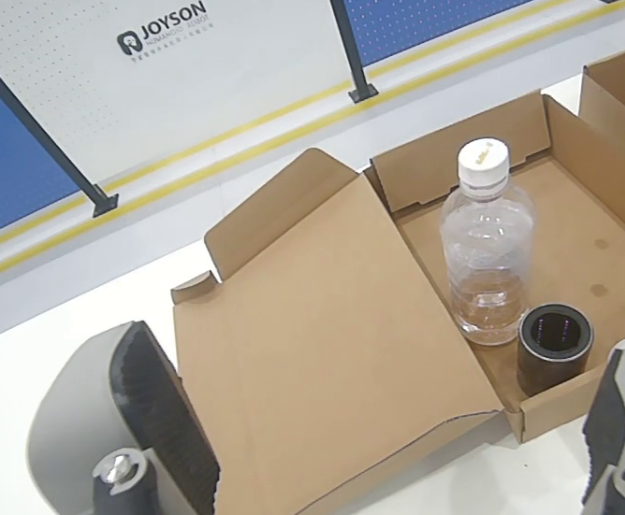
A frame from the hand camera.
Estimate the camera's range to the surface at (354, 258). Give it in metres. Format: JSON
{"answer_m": 0.429}
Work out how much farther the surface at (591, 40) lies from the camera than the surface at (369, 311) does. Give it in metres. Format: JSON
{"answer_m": 1.702}
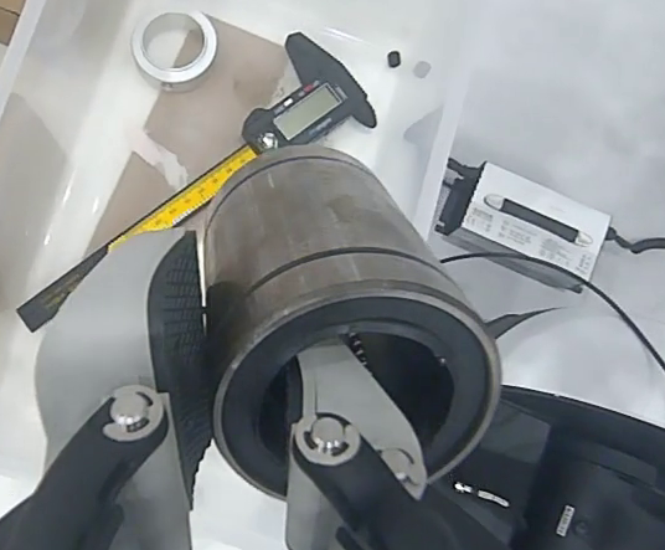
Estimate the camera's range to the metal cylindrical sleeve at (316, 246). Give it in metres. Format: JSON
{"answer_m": 0.119}
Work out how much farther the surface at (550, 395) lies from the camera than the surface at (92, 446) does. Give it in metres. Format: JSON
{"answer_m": 0.698}
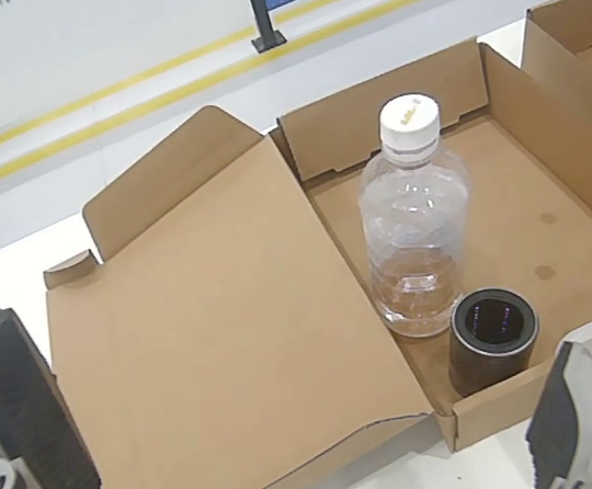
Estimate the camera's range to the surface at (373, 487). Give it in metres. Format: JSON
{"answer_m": 0.329}
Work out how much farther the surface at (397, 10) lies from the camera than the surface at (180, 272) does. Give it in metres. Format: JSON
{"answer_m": 1.884}
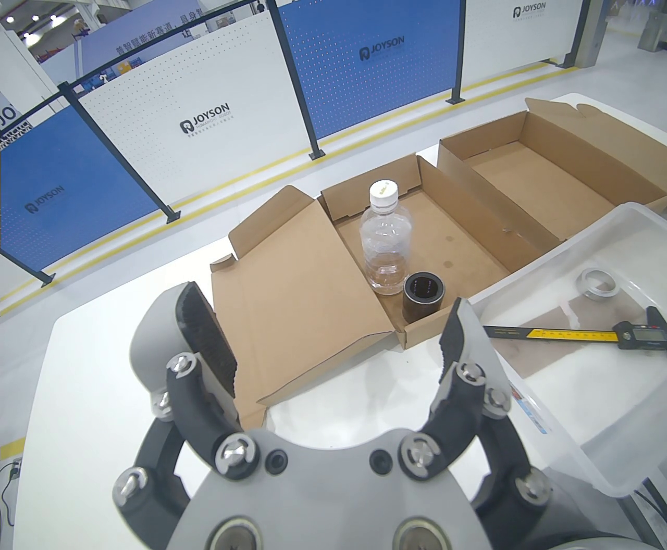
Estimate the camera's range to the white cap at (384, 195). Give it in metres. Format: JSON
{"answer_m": 0.261}
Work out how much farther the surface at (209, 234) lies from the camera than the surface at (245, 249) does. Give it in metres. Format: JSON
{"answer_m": 1.499}
